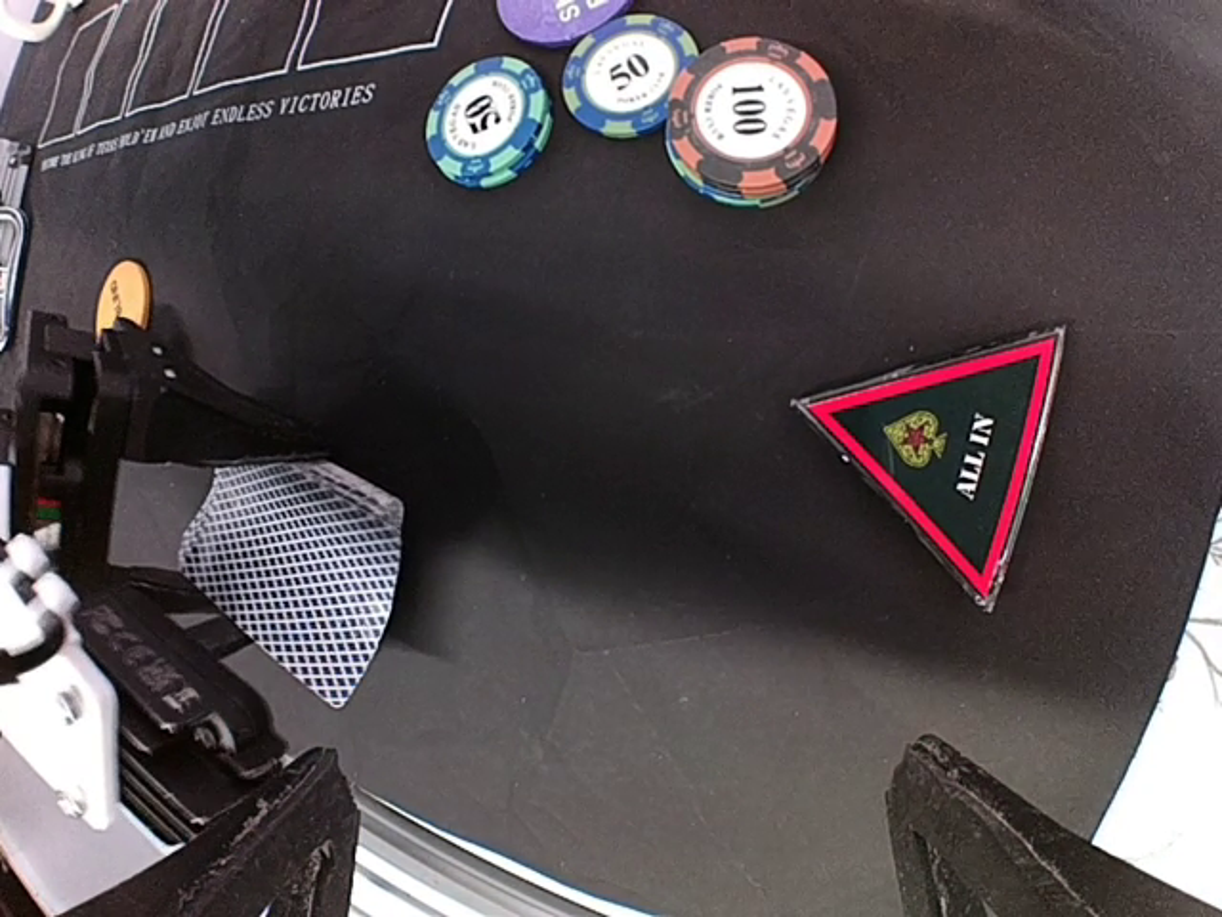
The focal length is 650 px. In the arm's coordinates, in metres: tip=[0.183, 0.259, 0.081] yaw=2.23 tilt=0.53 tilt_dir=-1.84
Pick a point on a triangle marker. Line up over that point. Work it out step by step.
Triangle marker: at (944, 438)
Where the gripper would land: (713, 651)
Error right in the image ≈ 0.055 m
Error up in the image ≈ 0.053 m
Image right, in the arm's axes = (cos(yaw), sin(yaw)) = (cos(2.23), sin(2.23)) = (-0.612, 0.790)
Image up, in the arm's axes = (-sin(yaw), cos(yaw)) = (-0.790, -0.612)
Move = error right × image right + error up × image up = 0.055 × (-0.612, 0.790) + 0.053 × (-0.790, -0.612) = (-0.076, 0.011) m
Goal = tip + move = (0.183, 0.259) + (-0.076, 0.011) = (0.107, 0.270) m
Distance to move = √((-0.076)² + 0.011²) = 0.077 m
Lined up already (within 0.02 m)? 0.077 ≥ 0.02, so no
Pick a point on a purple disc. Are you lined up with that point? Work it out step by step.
Purple disc: at (554, 23)
Where the gripper would land: (713, 651)
Error right in the image ≈ -0.038 m
Error up in the image ≈ 0.179 m
Image right, in the arm's axes = (cos(yaw), sin(yaw)) = (cos(2.23), sin(2.23)) = (-0.612, 0.790)
Image up, in the arm's axes = (-sin(yaw), cos(yaw)) = (-0.790, -0.612)
Move = error right × image right + error up × image up = -0.038 × (-0.612, 0.790) + 0.179 × (-0.790, -0.612) = (-0.118, -0.140) m
Goal = tip + move = (0.183, 0.259) + (-0.118, -0.140) = (0.065, 0.119) m
Distance to move = √((-0.118)² + (-0.140)²) = 0.183 m
Lined up (within 0.02 m)? 0.183 ≥ 0.02, so no
